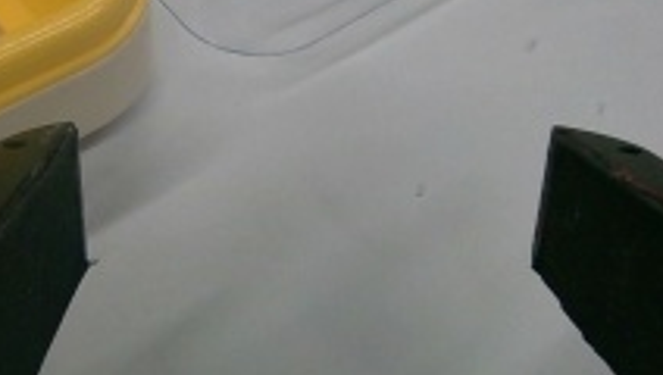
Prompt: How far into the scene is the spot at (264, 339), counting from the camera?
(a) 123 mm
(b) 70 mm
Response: a

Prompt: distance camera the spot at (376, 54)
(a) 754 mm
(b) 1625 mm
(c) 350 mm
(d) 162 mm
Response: d

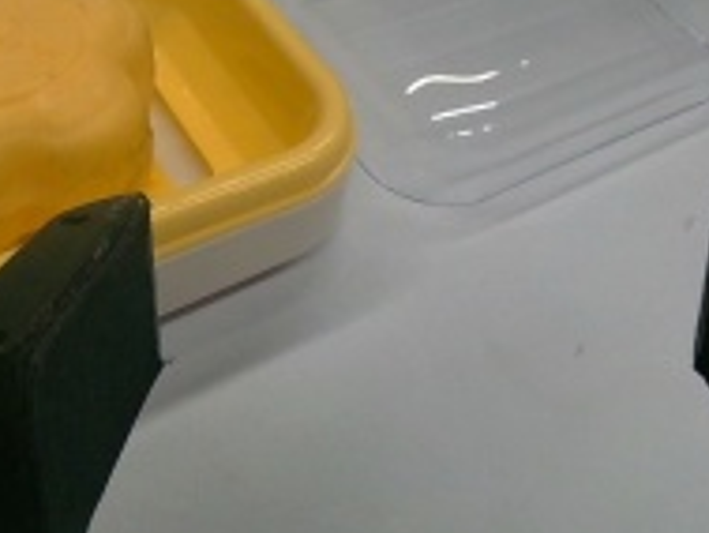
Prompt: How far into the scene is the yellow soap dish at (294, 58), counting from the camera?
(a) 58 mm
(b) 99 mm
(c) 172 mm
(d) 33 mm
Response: c

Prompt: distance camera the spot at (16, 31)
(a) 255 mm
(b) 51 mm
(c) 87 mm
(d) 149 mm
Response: d

